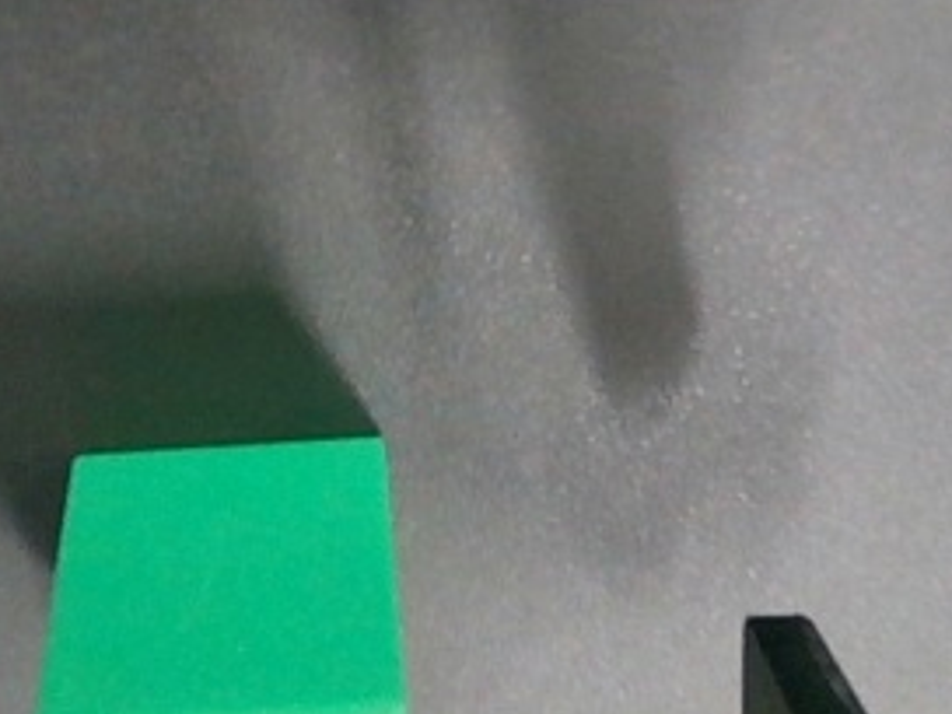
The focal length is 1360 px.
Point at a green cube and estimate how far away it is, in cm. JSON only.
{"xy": [218, 708], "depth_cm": 12.8}
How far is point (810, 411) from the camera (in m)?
0.157
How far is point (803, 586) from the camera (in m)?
0.178
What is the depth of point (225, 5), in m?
0.119
